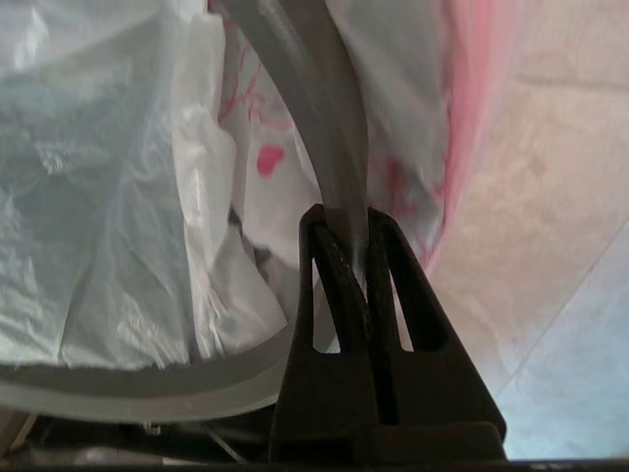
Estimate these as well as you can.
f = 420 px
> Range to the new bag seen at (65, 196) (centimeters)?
20.9
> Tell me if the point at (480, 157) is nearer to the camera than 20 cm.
no
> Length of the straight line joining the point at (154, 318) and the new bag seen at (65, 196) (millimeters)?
75
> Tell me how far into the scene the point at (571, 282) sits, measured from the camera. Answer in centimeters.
51.3
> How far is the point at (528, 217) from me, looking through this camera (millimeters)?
450
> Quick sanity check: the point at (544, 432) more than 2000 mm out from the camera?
no
